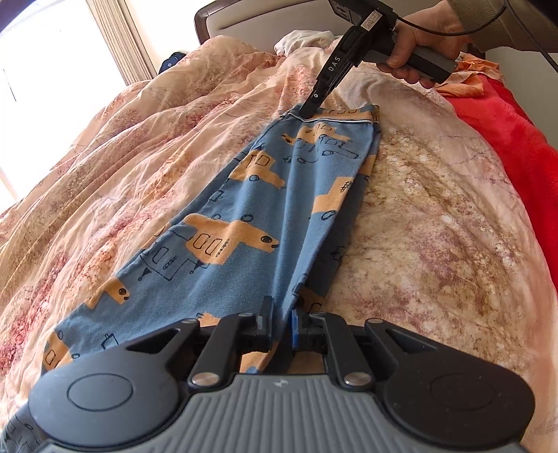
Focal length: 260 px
The headboard seen at (264, 21) appears at a camera distance of 109.9 centimetres.
Measured from the camera, pixel (220, 331) is 8.7 centimetres away.
When the pants seen at (264, 216) and the flowered quilt seen at (435, 216) are compared by distance to the camera, the closer is the flowered quilt.
Between pixel (414, 388) and pixel (187, 328), the one more in the foreground is pixel (414, 388).
Pixel (91, 194) appears at a camera distance of 41.0 centimetres.
